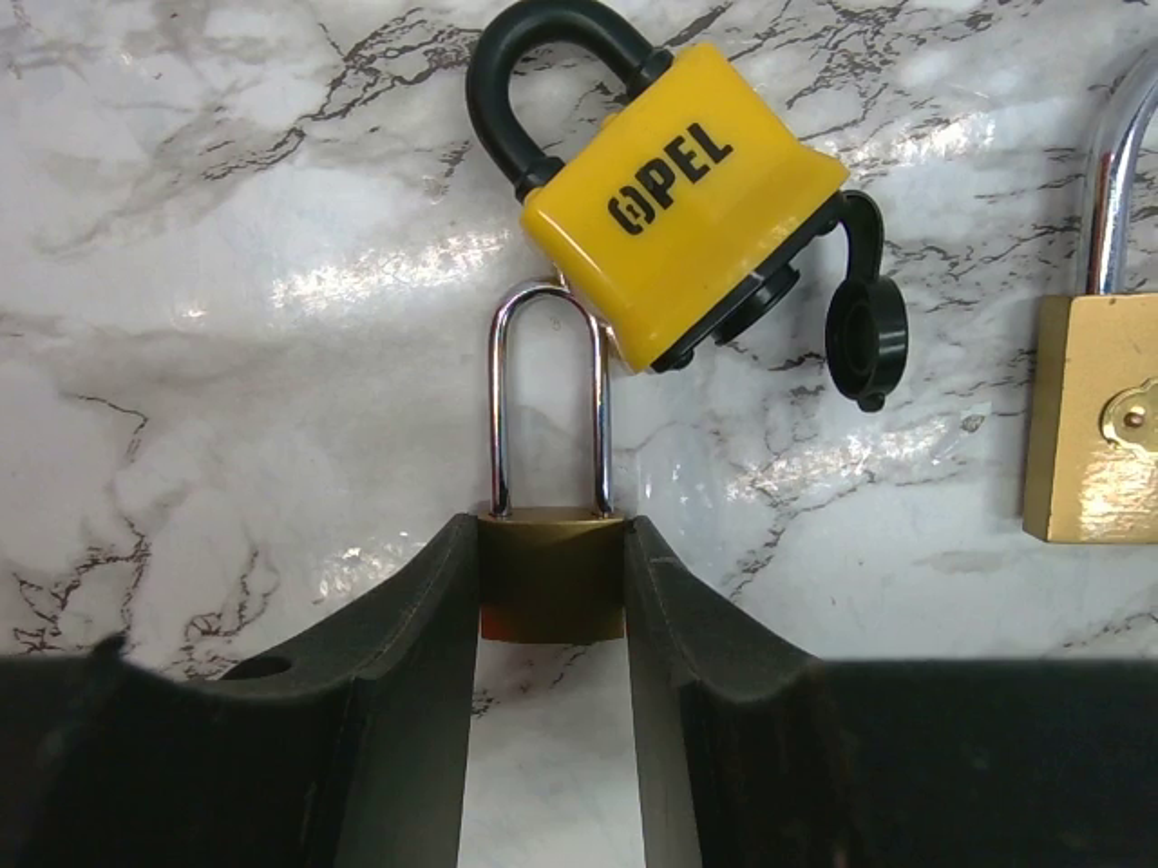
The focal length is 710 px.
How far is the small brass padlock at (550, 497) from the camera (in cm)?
14.4
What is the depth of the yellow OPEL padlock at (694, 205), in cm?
11.4
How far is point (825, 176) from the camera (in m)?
0.11
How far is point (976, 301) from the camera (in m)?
0.14
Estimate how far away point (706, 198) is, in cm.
11.3
